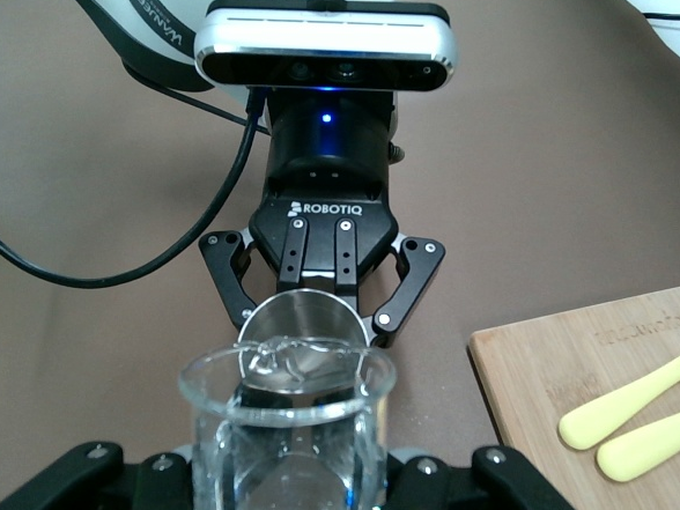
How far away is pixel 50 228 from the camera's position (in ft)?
1.49

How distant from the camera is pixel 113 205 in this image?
0.46m

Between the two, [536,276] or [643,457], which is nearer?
[643,457]

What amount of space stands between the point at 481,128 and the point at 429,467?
424 millimetres

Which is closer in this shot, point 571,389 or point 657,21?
point 571,389

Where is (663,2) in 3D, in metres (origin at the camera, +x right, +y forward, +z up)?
(0.407, 0.566, 0.317)

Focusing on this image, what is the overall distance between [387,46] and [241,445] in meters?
0.17

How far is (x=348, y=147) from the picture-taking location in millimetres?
232

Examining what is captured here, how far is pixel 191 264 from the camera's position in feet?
1.35

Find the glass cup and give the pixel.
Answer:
[287,428]

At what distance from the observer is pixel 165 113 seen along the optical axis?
540mm

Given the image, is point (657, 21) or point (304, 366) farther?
point (657, 21)

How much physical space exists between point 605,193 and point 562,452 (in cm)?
24.5

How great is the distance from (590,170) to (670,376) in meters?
0.21

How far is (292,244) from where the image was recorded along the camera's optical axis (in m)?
0.22

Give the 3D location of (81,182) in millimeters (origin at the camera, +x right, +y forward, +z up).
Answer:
(-284, 488, 80)

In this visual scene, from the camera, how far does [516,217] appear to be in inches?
15.86

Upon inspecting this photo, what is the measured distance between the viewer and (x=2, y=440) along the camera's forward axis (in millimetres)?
336
